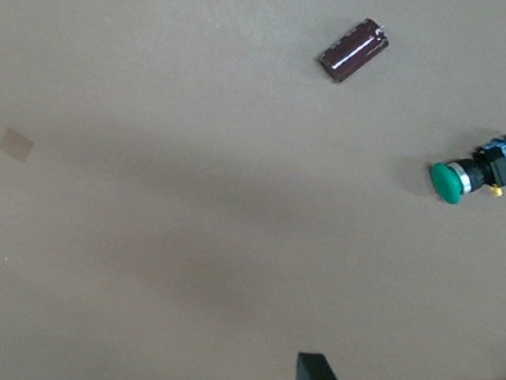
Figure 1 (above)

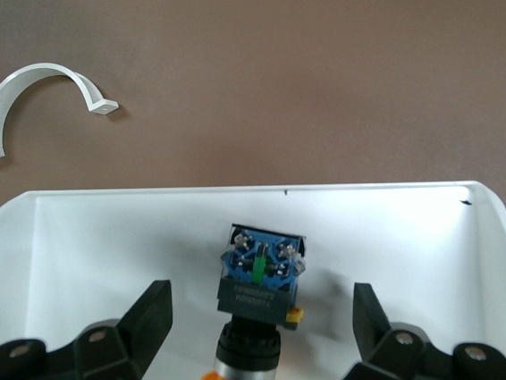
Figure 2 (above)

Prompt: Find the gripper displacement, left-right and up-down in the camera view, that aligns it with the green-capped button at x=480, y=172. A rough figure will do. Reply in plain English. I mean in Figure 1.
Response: Pointing the fingers straight at the green-capped button at x=480, y=172 calls for a shift of 268 millimetres to the right and 24 millimetres up.

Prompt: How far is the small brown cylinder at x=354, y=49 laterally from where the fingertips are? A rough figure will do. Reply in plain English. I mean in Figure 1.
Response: The sideways correction needed to align the end effector with the small brown cylinder at x=354, y=49 is 160 millimetres to the right.

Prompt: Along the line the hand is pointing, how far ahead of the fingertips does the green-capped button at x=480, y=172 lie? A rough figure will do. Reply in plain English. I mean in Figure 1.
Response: In the gripper's forward direction, the gap from the tips to the green-capped button at x=480, y=172 measures 287 millimetres.

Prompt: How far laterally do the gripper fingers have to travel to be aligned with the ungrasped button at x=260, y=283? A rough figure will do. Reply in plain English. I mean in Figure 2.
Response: Taken left-right from the claw, the ungrasped button at x=260, y=283 is located 2 millimetres to the left.

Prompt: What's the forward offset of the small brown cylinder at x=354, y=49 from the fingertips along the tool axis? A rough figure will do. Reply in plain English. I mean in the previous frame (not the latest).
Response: The approach-axis offset between the TCP and the small brown cylinder at x=354, y=49 is 296 millimetres.

